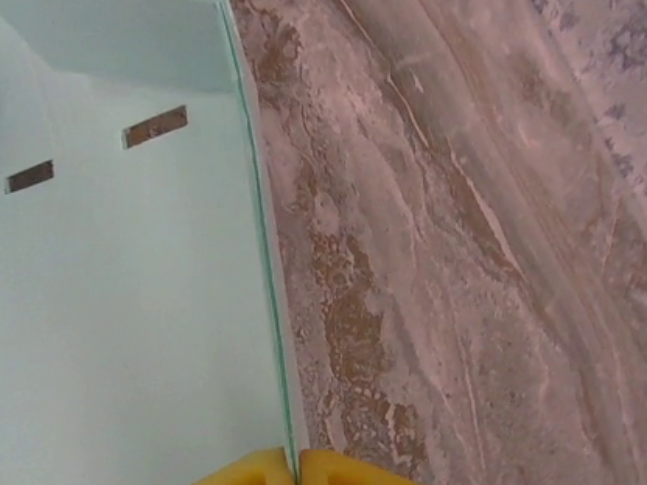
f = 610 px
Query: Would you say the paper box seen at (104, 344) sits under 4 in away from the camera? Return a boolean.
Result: false
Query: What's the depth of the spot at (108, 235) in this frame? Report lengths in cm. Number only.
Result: 15
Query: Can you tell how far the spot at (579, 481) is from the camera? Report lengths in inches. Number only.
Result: 11
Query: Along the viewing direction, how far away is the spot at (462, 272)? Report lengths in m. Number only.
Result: 0.27
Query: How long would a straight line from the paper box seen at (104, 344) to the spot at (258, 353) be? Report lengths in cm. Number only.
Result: 4
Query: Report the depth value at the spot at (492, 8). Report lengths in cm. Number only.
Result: 33
